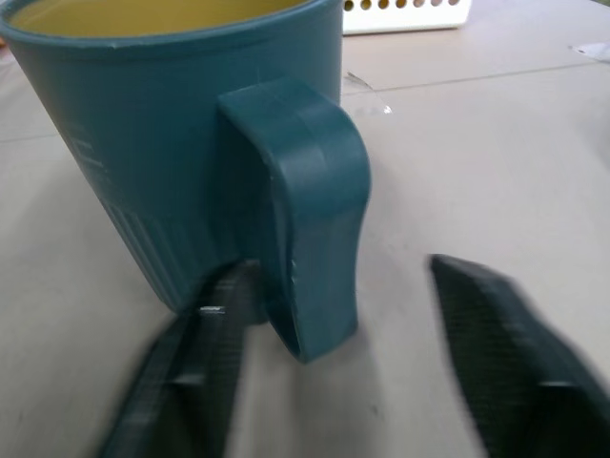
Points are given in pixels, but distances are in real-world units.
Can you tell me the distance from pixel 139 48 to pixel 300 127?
32 millimetres

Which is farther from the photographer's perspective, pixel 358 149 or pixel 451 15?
pixel 451 15

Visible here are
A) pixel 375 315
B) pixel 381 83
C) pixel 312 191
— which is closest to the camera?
pixel 312 191

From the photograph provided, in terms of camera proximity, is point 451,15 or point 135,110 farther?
point 451,15

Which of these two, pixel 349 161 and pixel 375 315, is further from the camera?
pixel 375 315

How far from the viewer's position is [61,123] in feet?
0.29

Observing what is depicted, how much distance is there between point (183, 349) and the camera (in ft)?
0.21

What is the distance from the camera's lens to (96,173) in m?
0.09

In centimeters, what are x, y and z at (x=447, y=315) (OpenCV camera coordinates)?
(3.5, 2.0, 8.8)

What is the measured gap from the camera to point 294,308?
90 millimetres

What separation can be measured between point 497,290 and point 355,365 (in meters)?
0.06

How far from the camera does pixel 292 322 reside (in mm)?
97

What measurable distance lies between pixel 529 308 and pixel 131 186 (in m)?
0.09

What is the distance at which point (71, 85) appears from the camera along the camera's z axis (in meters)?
0.07

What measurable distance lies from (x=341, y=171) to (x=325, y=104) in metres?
0.01

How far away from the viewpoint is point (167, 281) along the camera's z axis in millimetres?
115

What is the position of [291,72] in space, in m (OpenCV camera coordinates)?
(-0.002, -0.034, 0.080)

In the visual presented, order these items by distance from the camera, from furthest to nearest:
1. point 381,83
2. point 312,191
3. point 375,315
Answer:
point 381,83 > point 375,315 > point 312,191

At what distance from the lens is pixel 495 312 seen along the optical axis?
0.227 ft

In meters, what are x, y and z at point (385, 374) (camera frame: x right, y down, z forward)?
(0.025, 0.043, 0.111)

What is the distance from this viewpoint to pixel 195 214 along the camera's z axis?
9.2 centimetres

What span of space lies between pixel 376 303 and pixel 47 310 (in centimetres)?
11.9

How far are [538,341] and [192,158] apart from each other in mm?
75
